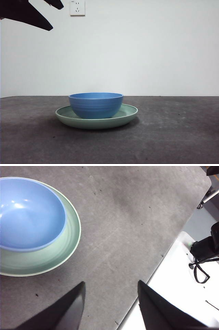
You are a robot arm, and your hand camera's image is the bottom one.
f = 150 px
[INFO] the bowl at pixel (29, 213) L/R of the gripper: left
[INFO] the bowl at pixel (29, 213) offset from the gripper tips along pointing direction: 186 mm
